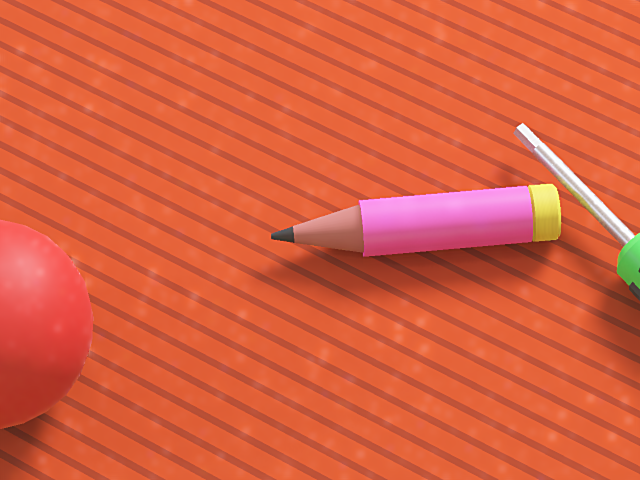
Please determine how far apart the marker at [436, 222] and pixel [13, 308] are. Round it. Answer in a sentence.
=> Taking depth into account, the marker at [436, 222] and pixel [13, 308] are 14 centimetres apart.
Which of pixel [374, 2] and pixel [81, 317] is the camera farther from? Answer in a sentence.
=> Of the pair pixel [374, 2] and pixel [81, 317], the one farther out is pixel [374, 2].
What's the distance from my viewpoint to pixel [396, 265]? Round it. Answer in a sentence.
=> The estimated depth of pixel [396, 265] from the camera is 70 centimetres.
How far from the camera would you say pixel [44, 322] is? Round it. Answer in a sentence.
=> From where the picture was taken, pixel [44, 322] is about 64 centimetres away.
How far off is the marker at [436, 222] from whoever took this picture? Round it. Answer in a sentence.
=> The distance between the lens and the marker at [436, 222] is 69 centimetres.
